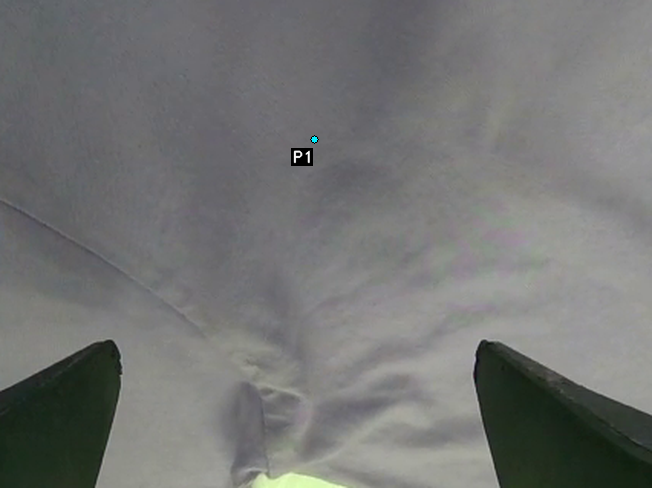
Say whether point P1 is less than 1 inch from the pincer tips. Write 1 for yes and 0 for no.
0
